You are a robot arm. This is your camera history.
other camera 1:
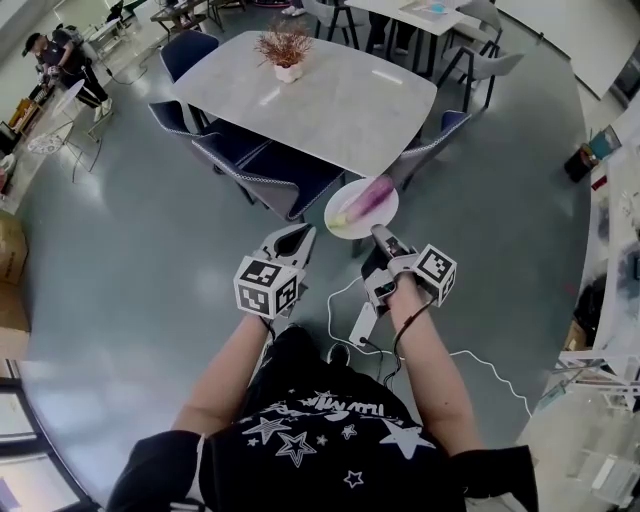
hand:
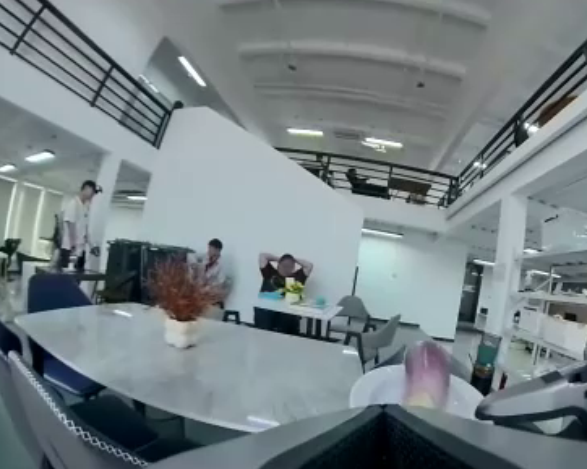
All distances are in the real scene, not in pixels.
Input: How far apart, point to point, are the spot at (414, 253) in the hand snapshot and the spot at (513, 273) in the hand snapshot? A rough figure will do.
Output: Roughly 2.9 m
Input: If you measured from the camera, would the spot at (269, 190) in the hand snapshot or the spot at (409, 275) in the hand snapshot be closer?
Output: The spot at (269, 190) in the hand snapshot
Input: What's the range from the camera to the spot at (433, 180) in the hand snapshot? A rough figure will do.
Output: Roughly 4.4 m
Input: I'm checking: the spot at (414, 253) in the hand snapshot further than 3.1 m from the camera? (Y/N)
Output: Y
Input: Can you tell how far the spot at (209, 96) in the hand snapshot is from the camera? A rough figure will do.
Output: Roughly 5.4 m
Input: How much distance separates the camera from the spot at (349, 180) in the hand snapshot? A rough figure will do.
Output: Roughly 4.9 m
